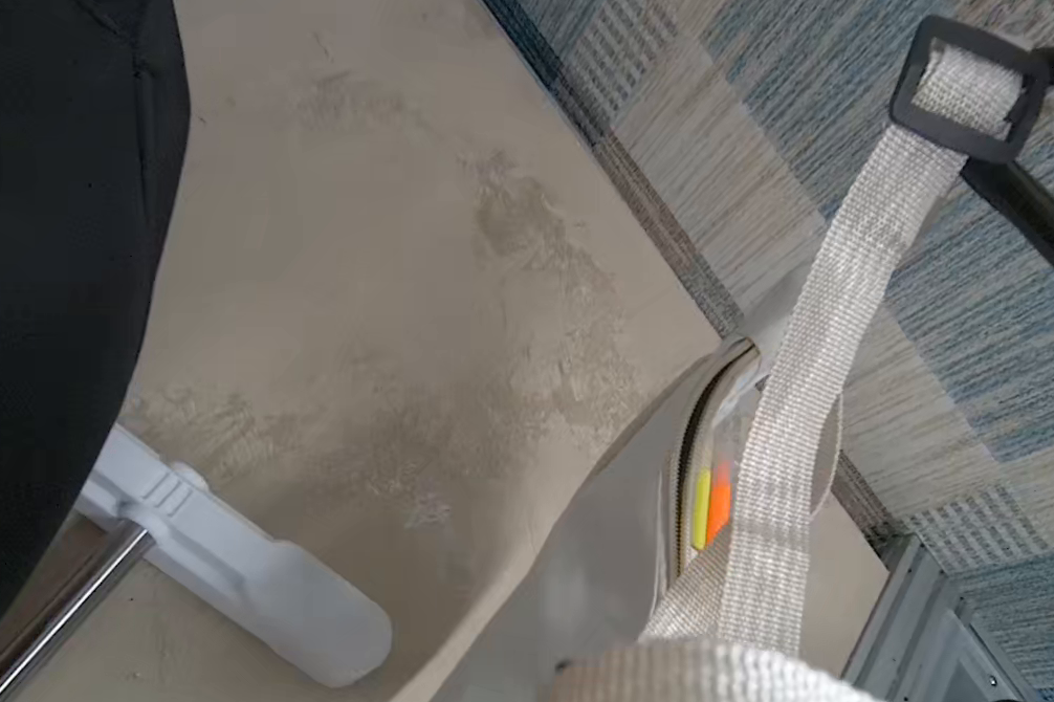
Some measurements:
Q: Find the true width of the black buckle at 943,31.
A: about 4.1 cm
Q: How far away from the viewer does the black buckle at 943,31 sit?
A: about 20.6 cm
